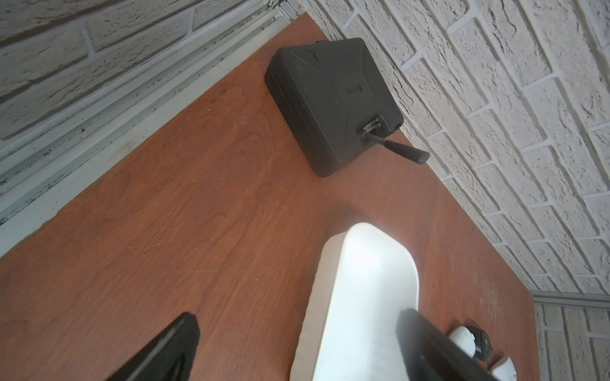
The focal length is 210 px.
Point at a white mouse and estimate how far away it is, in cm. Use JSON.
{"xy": [462, 337], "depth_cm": 43.4}
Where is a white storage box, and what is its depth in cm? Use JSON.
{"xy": [365, 287], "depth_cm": 35.7}
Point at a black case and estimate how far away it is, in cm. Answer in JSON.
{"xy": [327, 88], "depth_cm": 33.4}
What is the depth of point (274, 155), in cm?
33.3
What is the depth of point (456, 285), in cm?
51.4
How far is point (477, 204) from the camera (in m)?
0.63
